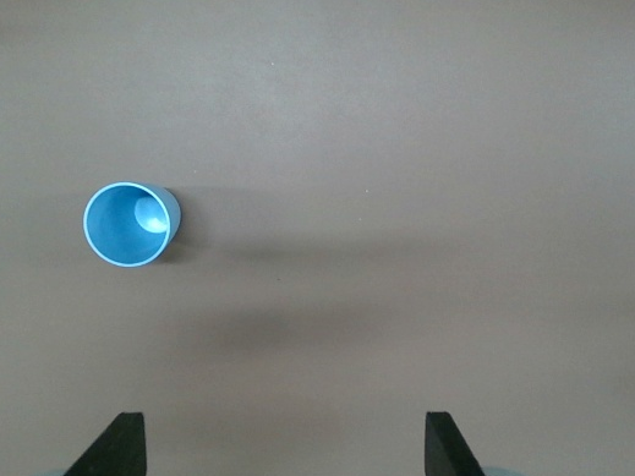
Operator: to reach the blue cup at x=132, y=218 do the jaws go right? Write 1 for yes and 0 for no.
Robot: 0
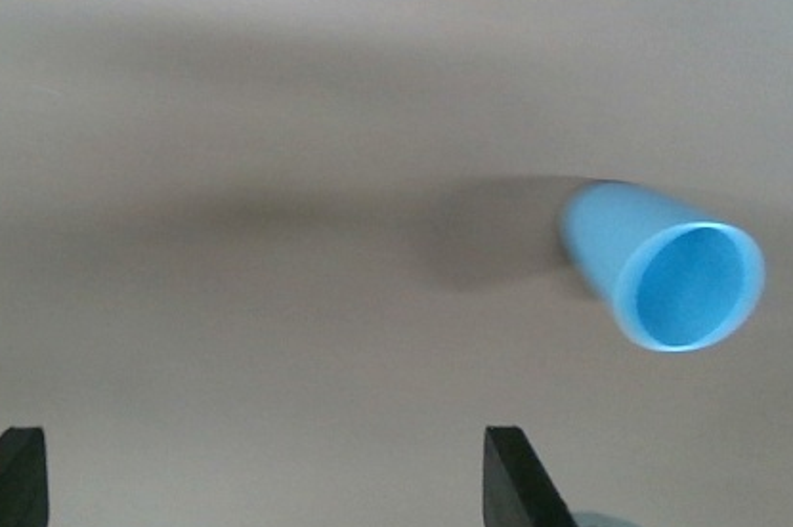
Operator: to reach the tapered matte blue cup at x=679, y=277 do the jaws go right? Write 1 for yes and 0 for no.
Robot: 1
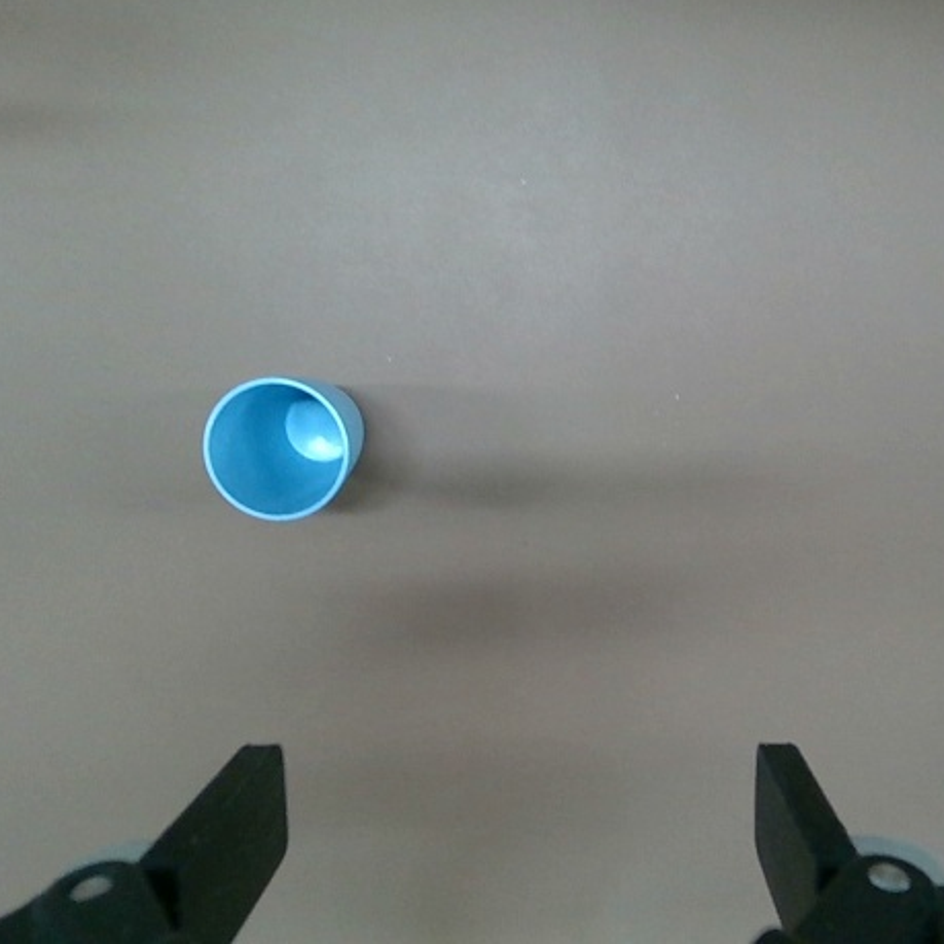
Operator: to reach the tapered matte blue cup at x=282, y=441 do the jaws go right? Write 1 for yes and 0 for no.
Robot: 0
